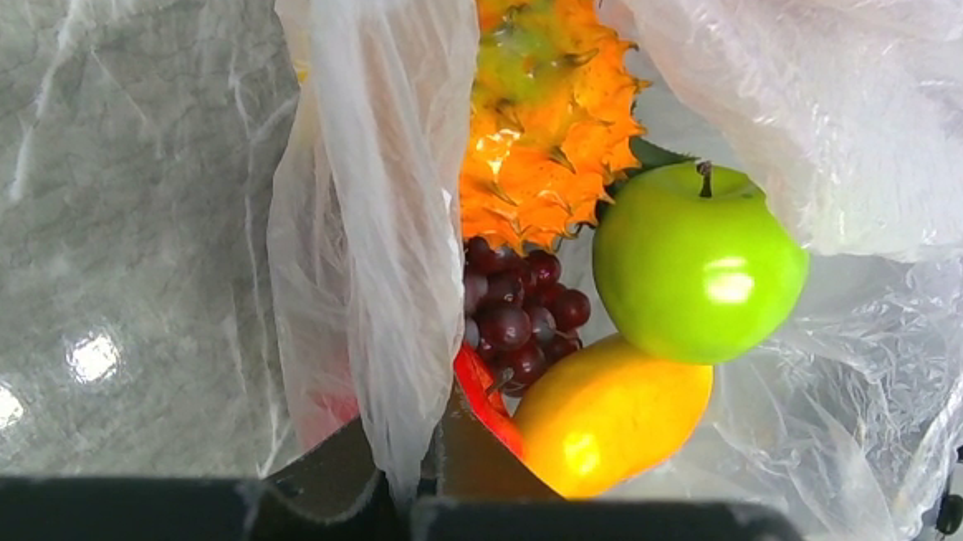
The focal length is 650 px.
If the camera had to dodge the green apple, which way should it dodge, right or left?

left

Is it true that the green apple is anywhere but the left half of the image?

yes

